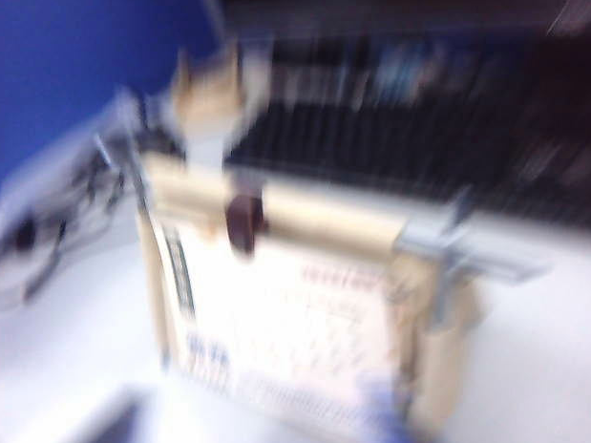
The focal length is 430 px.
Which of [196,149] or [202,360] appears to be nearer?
[202,360]

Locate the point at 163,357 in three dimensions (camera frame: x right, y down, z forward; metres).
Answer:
(-0.100, 0.103, 0.331)

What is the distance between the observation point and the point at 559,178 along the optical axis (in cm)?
33.2

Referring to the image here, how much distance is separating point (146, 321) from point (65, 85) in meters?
0.38

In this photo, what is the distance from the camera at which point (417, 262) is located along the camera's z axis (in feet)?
0.63

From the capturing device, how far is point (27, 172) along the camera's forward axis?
562mm

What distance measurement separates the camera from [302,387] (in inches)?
9.74

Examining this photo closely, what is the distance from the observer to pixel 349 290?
0.668ft

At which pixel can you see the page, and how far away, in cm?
(295, 334), 23.3 cm

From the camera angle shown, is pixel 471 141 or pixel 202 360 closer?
pixel 202 360

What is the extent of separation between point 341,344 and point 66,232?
0.39m

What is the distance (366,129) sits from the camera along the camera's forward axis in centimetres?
44.2

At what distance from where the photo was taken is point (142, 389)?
12.67 inches

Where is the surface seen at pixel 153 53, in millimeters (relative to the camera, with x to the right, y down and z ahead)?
(-218, -257, 668)

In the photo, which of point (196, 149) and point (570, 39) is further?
point (196, 149)

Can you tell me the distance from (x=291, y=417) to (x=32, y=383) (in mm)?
222

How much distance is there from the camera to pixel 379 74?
1.813 feet

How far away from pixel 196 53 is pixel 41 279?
0.46 metres
